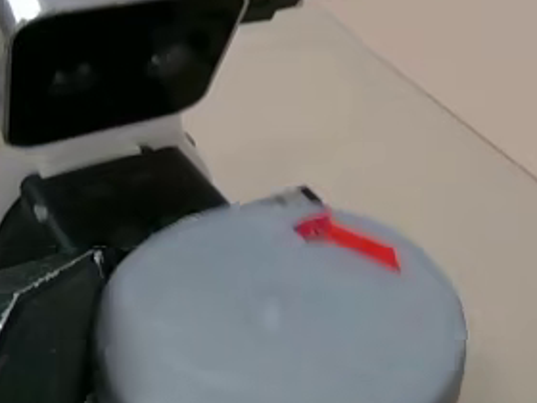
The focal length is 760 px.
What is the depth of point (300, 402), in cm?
8.2
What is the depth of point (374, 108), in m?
0.439
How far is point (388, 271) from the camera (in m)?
0.100
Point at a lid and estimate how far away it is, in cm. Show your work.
Position in the image: (277, 329)
Opposite edges: (98, 354), (463, 354)
Size in pixels = 463 - 98 = 365 px
Actual size ≈ 4.3 cm
Depth = focal length * actual size / size in pixels = 760 * 4.3 / 365 = 9.0 cm
